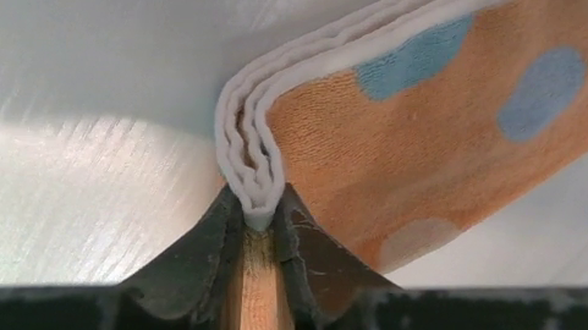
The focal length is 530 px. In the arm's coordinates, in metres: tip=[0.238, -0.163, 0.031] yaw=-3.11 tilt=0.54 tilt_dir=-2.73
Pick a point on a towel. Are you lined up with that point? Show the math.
Towel: pixel (422, 108)
Where the gripper would land: (218, 139)
Offset right in the image ≈ 0.071 m
Offset up in the image ≈ -0.003 m
Image right, in the arm's axes = (cos(yaw), sin(yaw)) = (cos(-3.11), sin(-3.11)) = (-1.000, -0.032)
Image up, in the arm's axes = (-sin(yaw), cos(yaw)) = (0.032, -1.000)
Move = offset right × image right + offset up × image up = 0.071 × (-1.000, -0.032) + (-0.003) × (0.032, -1.000) = (-0.071, 0.001) m
Goal = tip + move = (0.238, -0.163) + (-0.071, 0.001) = (0.167, -0.162) m
Distance to move = √((-0.071)² + 0.001²) = 0.071 m
Lined up (within 0.02 m)? 0.071 ≥ 0.02, so no
